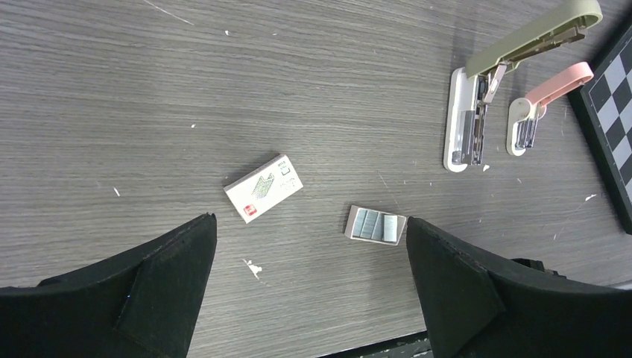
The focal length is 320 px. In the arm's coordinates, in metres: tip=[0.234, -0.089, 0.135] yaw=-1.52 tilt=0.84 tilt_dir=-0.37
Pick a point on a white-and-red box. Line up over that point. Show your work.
White-and-red box: pixel (261, 189)
Spot straight below the gripper: (254, 188)
Error right in the image ≈ 0.006 m
Error up in the image ≈ -0.002 m
Image right, in the arm's axes = (cos(yaw), sin(yaw)) = (cos(-1.52), sin(-1.52)) = (0.051, -0.999)
Image up, in the arm's axes = (-sin(yaw), cos(yaw)) = (0.999, 0.051)
Move = error right × image right + error up × image up = 0.006 × (0.051, -0.999) + (-0.002) × (0.999, 0.051) = (-0.002, -0.006) m
New position = tip + move = (0.234, -0.089) + (-0.002, -0.006) = (0.232, -0.095) m
Distance to move = √((-0.002)² + (-0.006)²) = 0.006 m
Lined up already (within 0.02 m)? 0.006 < 0.02, so yes
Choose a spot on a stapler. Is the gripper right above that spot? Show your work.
Stapler: pixel (528, 108)
Spot straight below the gripper: (254, 188)
Error right in the image ≈ 0.299 m
Error up in the image ≈ 0.071 m
Image right, in the arm's axes = (cos(yaw), sin(yaw)) = (cos(-1.52), sin(-1.52)) = (0.051, -0.999)
Image up, in the arm's axes = (-sin(yaw), cos(yaw)) = (0.999, 0.051)
Move = error right × image right + error up × image up = 0.299 × (0.051, -0.999) + 0.071 × (0.999, 0.051) = (0.086, -0.295) m
New position = tip + move = (0.234, -0.089) + (0.086, -0.295) = (0.320, -0.384) m
Distance to move = √(0.086² + (-0.295)²) = 0.307 m
Lined up (within 0.02 m)? 0.307 ≥ 0.02, so no
